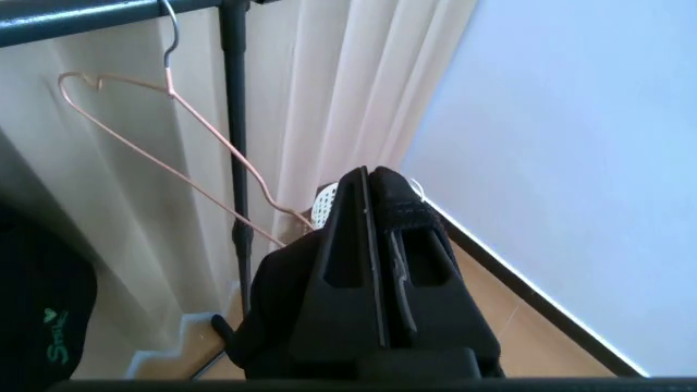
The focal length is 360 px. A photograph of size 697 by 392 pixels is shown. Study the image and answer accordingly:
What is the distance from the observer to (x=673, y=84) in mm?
881

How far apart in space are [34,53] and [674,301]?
5.406 feet

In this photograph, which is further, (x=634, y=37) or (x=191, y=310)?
(x=191, y=310)

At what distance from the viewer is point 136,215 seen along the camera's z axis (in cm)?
73.1

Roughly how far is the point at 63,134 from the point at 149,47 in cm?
16.8

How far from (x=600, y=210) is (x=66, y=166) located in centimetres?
138.6

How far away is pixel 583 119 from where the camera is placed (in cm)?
106.1

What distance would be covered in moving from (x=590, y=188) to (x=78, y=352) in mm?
1387

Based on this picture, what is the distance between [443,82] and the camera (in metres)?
1.328

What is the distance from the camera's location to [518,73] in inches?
44.43

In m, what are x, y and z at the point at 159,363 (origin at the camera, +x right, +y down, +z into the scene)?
(-0.590, 0.536, 1.128)

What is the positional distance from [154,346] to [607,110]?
4.924ft

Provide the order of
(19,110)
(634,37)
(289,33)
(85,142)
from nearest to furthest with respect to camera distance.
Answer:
(19,110) → (85,142) → (289,33) → (634,37)

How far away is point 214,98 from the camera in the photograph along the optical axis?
2.280ft

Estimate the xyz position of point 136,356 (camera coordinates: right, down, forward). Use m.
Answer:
(-0.639, 0.496, 1.085)

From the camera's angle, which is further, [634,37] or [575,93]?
[575,93]

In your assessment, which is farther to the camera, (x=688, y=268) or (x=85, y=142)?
(x=688, y=268)

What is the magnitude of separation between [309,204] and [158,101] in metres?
0.712

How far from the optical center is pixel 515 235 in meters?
1.423

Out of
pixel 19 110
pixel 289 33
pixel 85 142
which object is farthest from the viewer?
pixel 289 33

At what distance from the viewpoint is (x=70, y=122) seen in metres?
0.485

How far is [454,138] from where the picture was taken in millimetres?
1416

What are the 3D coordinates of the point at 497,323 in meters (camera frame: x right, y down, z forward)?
(0.626, 0.527, 1.452)
